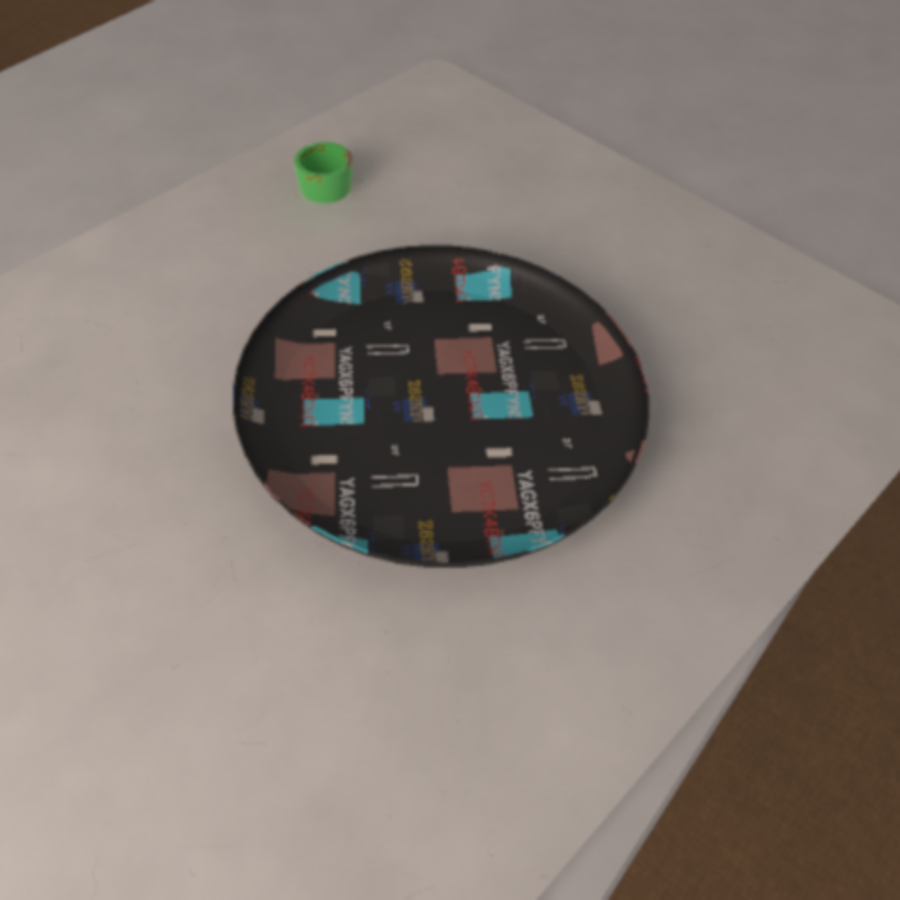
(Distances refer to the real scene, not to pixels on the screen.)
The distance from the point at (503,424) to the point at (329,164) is 0.235 metres.
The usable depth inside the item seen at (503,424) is 0.017 metres.
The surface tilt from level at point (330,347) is 0 deg.
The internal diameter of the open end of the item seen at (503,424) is 0.206 metres.
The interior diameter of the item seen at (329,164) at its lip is 0.031 metres.
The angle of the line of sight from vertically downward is 36 deg.
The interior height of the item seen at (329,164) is 0.019 metres.
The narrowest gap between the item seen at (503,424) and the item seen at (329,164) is 0.074 metres.
